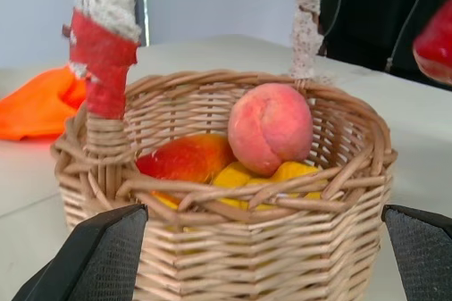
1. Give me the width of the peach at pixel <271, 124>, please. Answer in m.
roughly 0.062 meters
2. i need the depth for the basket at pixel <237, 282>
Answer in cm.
Roughly 15.6 centimeters from the viewpoint.
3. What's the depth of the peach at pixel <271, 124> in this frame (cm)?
The peach at pixel <271, 124> sits about 24.6 centimeters away.
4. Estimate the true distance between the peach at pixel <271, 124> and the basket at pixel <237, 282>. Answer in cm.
Estimated: 12.8 centimeters.
